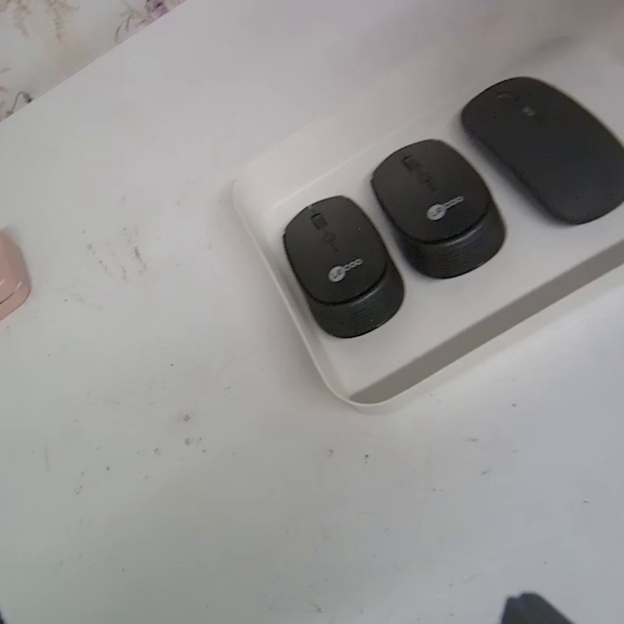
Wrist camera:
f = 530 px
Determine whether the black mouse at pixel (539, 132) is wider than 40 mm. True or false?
true
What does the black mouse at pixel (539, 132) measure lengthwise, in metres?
Around 0.106 m long.
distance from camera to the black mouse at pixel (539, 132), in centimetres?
The black mouse at pixel (539, 132) sits about 31.6 cm away.
